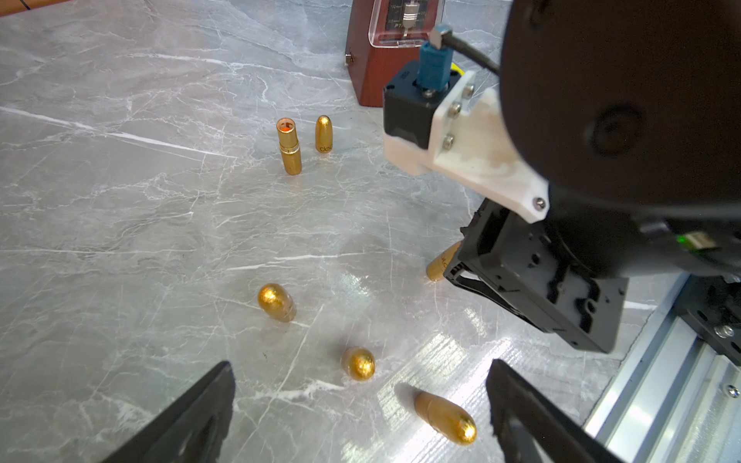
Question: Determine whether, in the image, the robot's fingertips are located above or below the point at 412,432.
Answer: Above

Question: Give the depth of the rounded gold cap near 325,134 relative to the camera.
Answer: 10.7 in

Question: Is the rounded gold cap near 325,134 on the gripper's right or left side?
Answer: Left

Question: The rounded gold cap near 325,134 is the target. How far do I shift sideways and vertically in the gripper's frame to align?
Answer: 1.5 in left / 1.8 in up

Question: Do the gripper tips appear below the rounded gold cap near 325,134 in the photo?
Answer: Yes

